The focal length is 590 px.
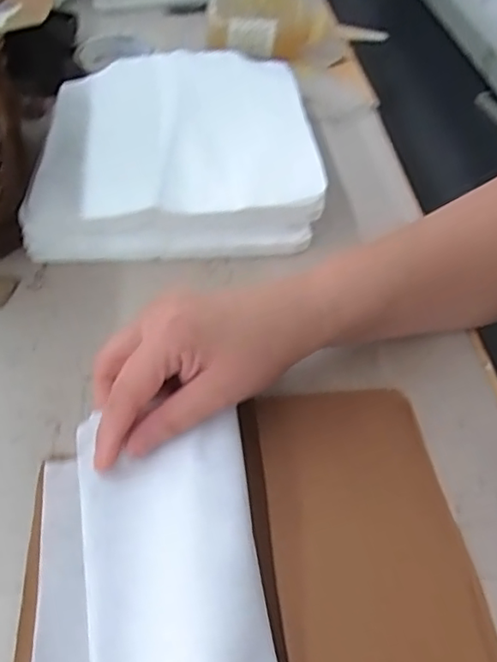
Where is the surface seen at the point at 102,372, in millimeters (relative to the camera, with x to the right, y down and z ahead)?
(-79, 23, 311)

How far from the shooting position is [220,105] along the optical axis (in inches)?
21.57

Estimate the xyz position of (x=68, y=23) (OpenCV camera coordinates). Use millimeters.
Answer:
(-202, -340, 667)

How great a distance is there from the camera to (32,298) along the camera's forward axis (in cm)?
41.1

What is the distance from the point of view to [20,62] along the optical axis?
598 mm

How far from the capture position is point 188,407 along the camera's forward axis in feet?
1.02

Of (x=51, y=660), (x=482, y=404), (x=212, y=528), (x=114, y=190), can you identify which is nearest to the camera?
(x=51, y=660)

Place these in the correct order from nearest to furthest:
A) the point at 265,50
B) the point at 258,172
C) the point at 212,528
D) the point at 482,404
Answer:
the point at 212,528, the point at 482,404, the point at 258,172, the point at 265,50

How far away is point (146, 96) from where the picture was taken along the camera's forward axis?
537 mm

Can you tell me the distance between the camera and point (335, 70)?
2.142 feet

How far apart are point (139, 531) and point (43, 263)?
0.780 ft

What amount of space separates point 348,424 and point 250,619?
0.14 meters

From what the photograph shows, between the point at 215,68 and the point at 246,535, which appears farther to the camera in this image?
the point at 215,68

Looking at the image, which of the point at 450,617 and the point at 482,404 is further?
the point at 482,404

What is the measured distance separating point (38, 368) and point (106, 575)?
14.9cm

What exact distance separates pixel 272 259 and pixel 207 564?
0.802 ft

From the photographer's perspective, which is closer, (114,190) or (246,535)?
(246,535)

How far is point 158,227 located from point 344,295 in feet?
0.52

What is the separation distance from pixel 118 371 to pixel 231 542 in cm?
10.5

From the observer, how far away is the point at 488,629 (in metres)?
0.29

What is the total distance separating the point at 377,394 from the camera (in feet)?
1.22

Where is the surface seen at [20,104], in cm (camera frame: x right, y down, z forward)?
(-23.2, -23.0, 59.4)

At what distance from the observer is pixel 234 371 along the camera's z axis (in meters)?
0.31
